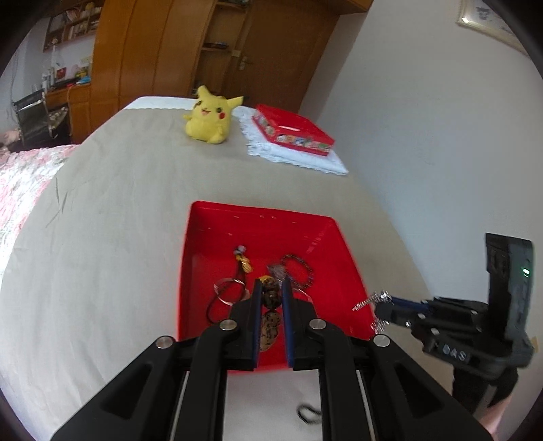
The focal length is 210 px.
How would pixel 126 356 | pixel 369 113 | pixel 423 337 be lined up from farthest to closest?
pixel 369 113, pixel 126 356, pixel 423 337

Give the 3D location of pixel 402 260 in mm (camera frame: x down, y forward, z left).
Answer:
(80, 481, -354)

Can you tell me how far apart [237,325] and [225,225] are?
273mm

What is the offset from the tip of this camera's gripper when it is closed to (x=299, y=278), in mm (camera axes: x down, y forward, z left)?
(45, 211, -47)

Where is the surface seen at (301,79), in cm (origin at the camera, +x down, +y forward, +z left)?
(-185.8, 203.9, -37.0)

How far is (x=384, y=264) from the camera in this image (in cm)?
44.1

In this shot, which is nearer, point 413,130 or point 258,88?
point 413,130

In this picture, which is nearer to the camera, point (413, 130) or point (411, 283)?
point (411, 283)

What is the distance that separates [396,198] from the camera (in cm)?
108.3

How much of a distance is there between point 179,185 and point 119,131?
14.35 inches

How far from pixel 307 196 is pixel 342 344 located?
0.474 metres

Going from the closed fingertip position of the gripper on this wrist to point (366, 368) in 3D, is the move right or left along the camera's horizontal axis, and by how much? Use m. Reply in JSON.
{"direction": "right", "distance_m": 0.036}

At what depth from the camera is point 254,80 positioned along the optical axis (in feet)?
6.456

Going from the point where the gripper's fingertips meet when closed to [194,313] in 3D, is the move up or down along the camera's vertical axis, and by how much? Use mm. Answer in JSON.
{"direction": "down", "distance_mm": 76}

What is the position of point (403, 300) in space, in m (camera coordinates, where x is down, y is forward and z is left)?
(0.071, 0.172, -0.133)

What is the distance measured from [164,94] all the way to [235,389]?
212.6cm

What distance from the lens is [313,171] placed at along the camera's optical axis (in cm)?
62.6

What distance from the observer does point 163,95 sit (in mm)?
1433

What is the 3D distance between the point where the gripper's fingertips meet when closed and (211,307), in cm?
16.9

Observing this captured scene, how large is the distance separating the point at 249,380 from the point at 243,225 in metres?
0.240

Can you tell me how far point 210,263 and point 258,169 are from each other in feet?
1.009

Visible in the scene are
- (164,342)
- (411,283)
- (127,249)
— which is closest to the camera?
(164,342)

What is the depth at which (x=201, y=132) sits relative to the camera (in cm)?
50.9

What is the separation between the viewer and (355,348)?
0.068m

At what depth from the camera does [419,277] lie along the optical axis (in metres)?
0.463

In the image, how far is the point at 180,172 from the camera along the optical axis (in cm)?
42.1
